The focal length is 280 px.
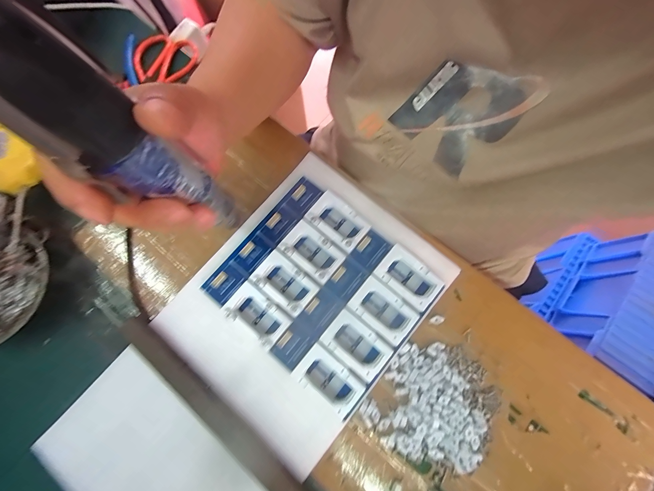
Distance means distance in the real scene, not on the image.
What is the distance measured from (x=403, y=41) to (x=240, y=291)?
0.257 metres

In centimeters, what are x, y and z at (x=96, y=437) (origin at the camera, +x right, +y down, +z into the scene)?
(-21.8, 18.2, 26.5)

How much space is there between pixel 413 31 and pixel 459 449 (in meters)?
0.353

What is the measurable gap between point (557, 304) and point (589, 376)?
55.8 centimetres

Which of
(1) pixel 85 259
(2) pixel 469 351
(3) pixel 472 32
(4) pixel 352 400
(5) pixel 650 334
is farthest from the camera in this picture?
(5) pixel 650 334

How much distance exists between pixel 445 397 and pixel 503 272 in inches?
9.26

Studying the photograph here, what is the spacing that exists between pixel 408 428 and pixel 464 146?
261 mm

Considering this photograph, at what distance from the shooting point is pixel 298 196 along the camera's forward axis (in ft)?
1.002

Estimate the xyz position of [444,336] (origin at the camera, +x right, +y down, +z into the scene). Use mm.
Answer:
(120, 93, 286)

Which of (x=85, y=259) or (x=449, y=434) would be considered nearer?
(x=449, y=434)

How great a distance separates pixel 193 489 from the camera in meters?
0.262

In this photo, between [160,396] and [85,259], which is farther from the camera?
[85,259]

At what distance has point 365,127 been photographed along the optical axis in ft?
0.980

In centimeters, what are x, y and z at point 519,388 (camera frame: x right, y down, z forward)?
(19.1, 14.2, 27.6)

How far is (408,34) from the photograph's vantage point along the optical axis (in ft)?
0.695

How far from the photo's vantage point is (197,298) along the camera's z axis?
0.941 ft

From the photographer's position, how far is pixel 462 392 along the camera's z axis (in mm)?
266

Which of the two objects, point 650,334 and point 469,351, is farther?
point 650,334

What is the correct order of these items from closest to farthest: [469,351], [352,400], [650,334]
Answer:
[352,400] → [469,351] → [650,334]

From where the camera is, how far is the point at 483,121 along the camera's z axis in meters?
0.228

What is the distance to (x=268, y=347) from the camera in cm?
26.0

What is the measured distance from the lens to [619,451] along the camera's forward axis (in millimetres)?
263

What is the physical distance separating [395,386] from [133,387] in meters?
0.260
